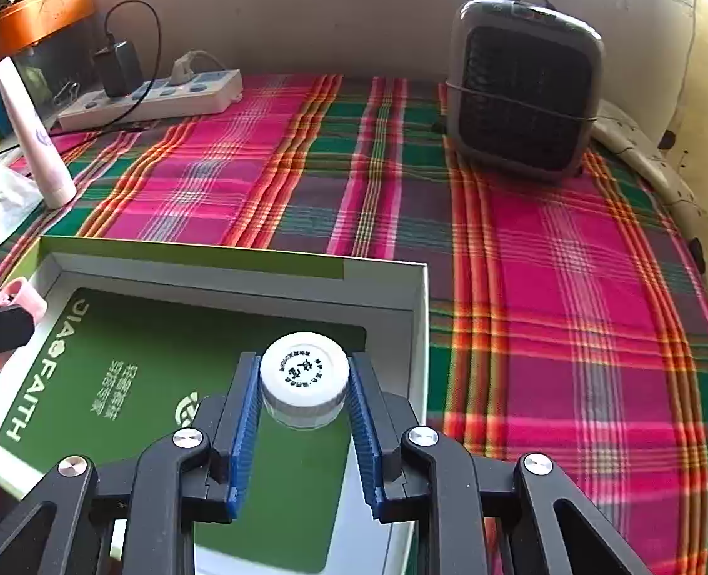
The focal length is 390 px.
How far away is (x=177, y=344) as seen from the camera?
0.182 m

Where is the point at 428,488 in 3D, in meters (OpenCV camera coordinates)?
(0.016, 0.041, 0.070)

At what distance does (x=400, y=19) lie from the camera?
37.9 centimetres

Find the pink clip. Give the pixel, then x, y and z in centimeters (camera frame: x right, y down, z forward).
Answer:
[21,295], at (-14.2, 0.6, 12.0)

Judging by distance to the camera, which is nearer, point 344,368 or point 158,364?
point 344,368

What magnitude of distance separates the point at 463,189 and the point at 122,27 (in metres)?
0.603

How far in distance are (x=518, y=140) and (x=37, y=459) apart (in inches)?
14.41

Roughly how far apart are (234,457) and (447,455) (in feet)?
0.147

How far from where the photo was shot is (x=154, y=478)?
2.40 inches

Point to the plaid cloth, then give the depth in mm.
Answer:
(583, 285), 211 mm

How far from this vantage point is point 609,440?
0.149 metres

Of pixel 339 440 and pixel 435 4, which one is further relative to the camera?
pixel 435 4

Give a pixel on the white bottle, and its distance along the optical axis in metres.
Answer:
(304, 376), 0.109 metres

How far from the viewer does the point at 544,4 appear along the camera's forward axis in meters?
0.215

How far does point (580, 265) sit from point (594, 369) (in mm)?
76

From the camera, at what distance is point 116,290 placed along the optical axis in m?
0.202

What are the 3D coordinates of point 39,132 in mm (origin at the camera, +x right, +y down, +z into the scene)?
(-250, -125, 214)

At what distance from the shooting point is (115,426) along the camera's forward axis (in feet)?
0.492

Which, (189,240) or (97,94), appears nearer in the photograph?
(189,240)

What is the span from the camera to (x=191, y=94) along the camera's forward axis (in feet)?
1.129
